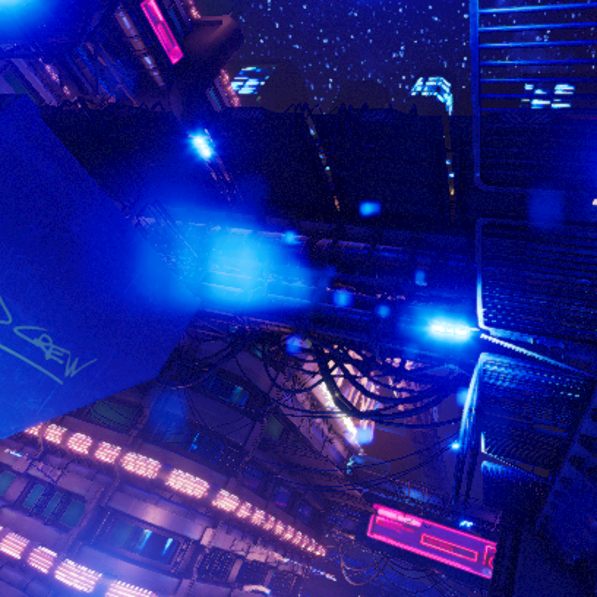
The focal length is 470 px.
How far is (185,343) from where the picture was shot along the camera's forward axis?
1032 inches

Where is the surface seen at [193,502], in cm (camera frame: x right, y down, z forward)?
(-475, 969, 2306)

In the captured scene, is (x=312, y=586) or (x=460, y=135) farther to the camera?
(x=312, y=586)

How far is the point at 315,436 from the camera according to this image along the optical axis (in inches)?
1301

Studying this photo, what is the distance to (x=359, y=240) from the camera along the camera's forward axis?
1795 centimetres

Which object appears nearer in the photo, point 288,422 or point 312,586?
point 288,422

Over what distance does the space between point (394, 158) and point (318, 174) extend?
3032 millimetres

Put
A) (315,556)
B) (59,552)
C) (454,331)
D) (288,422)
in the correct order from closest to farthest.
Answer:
(454,331)
(59,552)
(288,422)
(315,556)

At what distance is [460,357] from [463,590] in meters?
63.8

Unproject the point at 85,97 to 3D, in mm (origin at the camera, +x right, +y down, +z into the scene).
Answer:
(-10696, -10409, 26316)

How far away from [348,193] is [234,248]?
17.4ft

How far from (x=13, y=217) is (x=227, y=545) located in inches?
823

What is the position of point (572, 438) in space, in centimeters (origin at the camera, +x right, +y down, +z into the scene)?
(677, 343, 1059)

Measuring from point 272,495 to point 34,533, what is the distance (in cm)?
1236

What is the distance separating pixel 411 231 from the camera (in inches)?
637

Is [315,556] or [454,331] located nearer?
[454,331]

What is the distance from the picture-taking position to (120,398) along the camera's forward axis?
2609 centimetres

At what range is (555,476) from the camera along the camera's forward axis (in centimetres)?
1328

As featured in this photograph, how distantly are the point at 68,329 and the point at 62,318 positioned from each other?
33cm

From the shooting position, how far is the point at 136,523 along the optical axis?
73.4 feet

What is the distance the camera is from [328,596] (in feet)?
181

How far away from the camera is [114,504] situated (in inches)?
880

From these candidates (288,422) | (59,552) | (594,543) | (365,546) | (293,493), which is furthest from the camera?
(365,546)
